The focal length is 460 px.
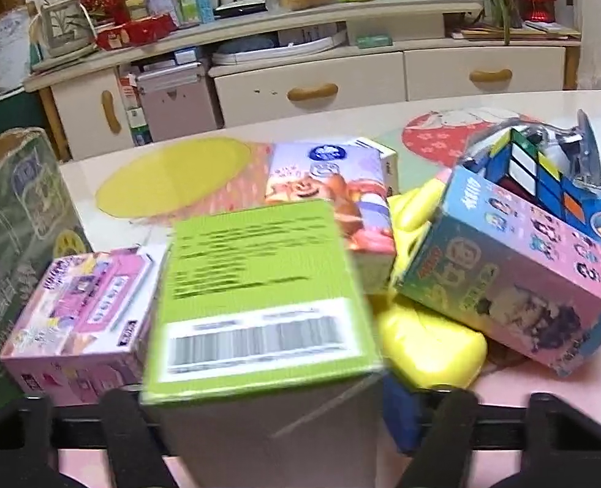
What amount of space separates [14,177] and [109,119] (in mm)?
1189

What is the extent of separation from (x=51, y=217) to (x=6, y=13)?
164.0 centimetres

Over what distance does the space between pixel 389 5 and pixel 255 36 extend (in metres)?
0.371

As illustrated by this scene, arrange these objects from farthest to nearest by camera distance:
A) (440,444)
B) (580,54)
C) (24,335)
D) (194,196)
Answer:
(580,54) > (194,196) > (24,335) > (440,444)

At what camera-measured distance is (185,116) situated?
1206mm

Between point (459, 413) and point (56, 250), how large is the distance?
9.21 inches

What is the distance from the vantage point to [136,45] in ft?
3.698

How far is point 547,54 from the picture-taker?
1056 millimetres

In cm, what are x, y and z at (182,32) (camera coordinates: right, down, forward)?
(-33.6, -60.7, 116.4)

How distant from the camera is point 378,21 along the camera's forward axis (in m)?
1.102

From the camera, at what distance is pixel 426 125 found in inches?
13.61

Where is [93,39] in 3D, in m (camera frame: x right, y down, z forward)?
(-0.653, -0.653, 1.224)

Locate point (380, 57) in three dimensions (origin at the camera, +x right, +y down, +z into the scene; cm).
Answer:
(20.9, -49.1, 110.8)

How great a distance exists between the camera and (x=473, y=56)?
1.087m

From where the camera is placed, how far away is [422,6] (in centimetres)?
104.1

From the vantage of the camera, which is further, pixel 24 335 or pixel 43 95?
pixel 43 95

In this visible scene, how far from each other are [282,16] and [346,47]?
19.2 cm

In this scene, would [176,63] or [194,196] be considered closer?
[194,196]

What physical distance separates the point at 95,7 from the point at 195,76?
53.3cm

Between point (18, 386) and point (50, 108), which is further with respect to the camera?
point (50, 108)

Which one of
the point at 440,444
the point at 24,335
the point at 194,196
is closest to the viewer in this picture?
the point at 440,444

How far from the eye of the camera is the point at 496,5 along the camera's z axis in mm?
1059

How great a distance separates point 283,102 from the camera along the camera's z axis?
3.939ft
